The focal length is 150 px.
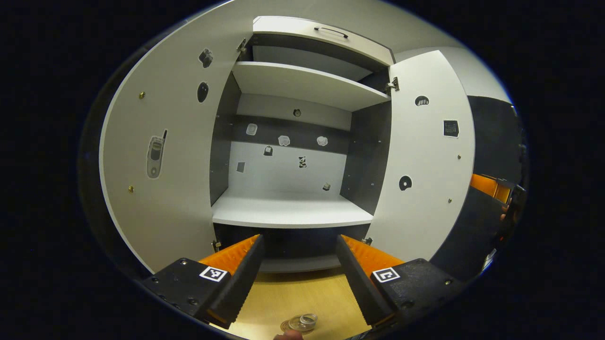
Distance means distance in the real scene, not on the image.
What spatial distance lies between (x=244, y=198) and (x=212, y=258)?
381mm

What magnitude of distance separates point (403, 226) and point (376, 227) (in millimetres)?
95

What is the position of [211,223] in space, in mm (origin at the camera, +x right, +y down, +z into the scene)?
(-207, 132, 286)

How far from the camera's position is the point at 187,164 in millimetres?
181

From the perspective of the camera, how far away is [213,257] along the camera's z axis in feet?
0.278

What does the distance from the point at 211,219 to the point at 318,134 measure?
1.646ft

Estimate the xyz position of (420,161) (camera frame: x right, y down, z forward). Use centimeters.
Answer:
(26.9, -2.9, 26.6)

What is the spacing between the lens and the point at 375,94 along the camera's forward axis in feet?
1.208

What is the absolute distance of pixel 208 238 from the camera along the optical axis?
251mm

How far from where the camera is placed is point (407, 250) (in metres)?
0.236

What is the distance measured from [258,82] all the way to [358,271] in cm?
55.4

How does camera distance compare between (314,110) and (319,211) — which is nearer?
(319,211)

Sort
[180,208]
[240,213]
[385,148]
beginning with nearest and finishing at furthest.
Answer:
[180,208]
[240,213]
[385,148]

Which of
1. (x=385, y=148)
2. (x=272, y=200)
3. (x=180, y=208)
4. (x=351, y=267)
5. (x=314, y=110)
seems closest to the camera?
(x=351, y=267)

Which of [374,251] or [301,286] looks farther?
[301,286]

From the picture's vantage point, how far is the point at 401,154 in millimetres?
329

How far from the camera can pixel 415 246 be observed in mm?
219

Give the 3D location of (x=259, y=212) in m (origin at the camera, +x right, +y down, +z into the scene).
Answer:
(-0.107, 0.113, 0.359)

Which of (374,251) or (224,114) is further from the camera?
(224,114)

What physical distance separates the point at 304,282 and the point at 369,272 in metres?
0.480

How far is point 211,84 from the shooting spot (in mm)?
192

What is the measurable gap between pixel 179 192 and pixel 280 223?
0.733ft

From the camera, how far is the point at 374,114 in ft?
1.492
